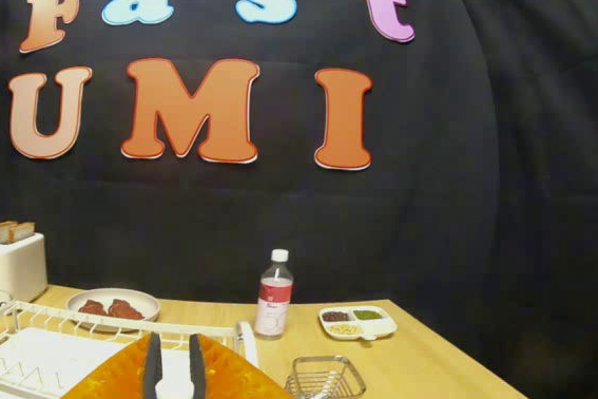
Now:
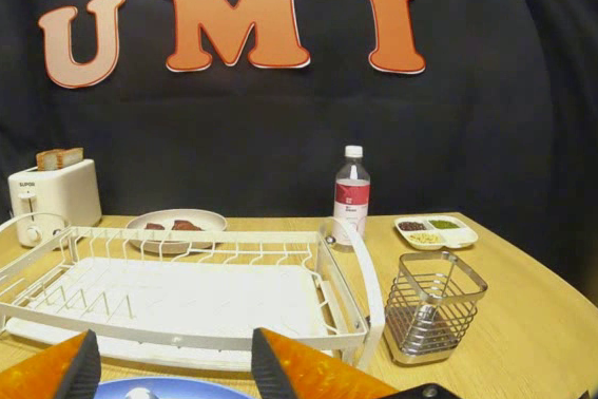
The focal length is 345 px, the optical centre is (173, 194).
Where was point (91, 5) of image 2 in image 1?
[59, 76]
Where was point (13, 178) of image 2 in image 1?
out of view
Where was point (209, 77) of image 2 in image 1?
[159, 165]
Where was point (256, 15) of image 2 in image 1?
[211, 106]
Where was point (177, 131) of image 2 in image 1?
[124, 212]
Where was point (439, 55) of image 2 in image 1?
[387, 148]
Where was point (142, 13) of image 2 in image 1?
[106, 91]
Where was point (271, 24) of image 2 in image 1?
[224, 117]
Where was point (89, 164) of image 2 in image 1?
[38, 238]
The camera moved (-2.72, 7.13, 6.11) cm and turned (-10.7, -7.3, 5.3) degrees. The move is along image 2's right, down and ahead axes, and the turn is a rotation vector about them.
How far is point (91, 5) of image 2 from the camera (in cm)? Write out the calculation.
In image 1: (59, 76)
Lens distortion: too large to triangulate
Estimated depth ≈ 83.4 cm
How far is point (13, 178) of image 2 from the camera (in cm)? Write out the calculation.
In image 1: out of view, so can't triangulate
Estimated depth ≈ 60.0 cm
